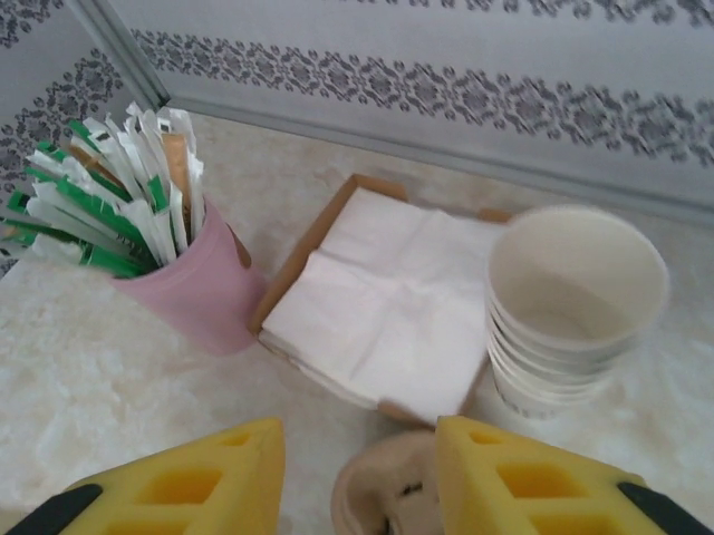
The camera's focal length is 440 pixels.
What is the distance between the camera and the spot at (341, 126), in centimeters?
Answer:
roughly 62.7 centimeters
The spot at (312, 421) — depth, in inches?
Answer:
roughly 16.1 inches
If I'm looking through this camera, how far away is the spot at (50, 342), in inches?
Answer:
roughly 20.6 inches
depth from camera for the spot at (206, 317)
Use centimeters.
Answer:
roughly 40.0 centimeters
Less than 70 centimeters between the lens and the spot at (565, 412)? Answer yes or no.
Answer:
yes
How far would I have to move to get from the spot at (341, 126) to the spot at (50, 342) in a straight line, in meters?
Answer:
roughly 0.466 meters
